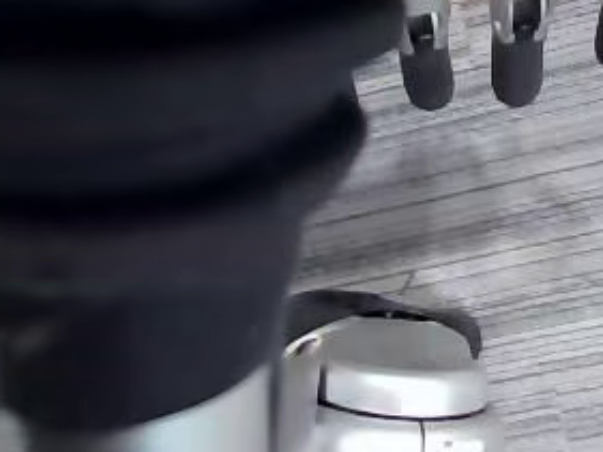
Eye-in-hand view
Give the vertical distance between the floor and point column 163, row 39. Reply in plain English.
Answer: It's 61.1 centimeters up.
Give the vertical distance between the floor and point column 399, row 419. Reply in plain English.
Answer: It's 31.1 centimeters up.
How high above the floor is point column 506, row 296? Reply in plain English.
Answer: It's 0.0 centimeters up.
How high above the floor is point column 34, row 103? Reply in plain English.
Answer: It's 61.1 centimeters up.
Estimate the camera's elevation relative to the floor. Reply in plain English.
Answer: The camera is at 66.6 centimeters.
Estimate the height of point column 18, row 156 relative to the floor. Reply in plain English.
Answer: Its height is 60.7 centimeters.
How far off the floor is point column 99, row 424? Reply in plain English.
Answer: It's 58.2 centimeters up.
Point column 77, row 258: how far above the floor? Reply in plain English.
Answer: It's 60.0 centimeters up.
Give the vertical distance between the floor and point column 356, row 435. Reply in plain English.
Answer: Its height is 32.1 centimeters.
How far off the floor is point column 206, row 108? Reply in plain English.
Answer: Its height is 60.5 centimeters.
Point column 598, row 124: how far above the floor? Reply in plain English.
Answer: Its height is 0.0 centimeters.
